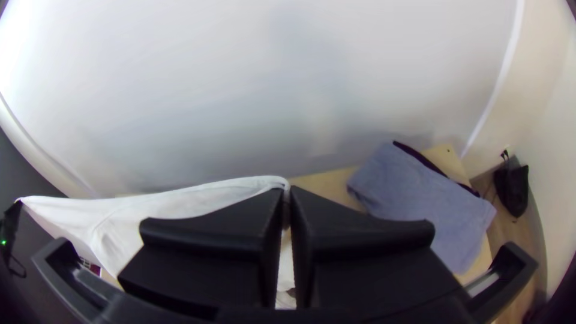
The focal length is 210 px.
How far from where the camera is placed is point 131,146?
1.659 ft

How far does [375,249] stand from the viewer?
0.04m

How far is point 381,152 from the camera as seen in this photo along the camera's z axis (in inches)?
16.21

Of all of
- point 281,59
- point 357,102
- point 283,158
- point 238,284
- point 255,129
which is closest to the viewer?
point 238,284

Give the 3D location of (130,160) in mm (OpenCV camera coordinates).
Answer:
(-546, 79, 556)

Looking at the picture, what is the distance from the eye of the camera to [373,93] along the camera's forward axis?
428 mm

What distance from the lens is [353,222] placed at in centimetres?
5.0

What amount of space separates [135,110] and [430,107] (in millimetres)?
774

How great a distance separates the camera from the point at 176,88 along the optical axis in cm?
38.3

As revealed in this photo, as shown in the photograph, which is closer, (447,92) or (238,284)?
(238,284)

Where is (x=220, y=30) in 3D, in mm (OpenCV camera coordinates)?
(-116, -183, 304)

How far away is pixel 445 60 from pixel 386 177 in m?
0.31

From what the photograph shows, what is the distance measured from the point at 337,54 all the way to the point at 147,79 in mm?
394

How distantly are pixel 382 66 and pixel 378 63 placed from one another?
0.042 ft

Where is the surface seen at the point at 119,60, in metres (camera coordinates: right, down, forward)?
(-0.356, -0.163, 0.302)

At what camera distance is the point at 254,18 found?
0.971 ft

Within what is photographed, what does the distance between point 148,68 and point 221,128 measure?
0.23 meters

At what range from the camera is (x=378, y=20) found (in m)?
0.30

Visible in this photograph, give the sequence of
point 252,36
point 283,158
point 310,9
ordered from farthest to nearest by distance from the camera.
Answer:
1. point 283,158
2. point 252,36
3. point 310,9

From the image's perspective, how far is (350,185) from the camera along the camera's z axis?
36.7 centimetres

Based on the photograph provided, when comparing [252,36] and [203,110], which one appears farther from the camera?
[203,110]

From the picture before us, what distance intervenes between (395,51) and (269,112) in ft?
0.99
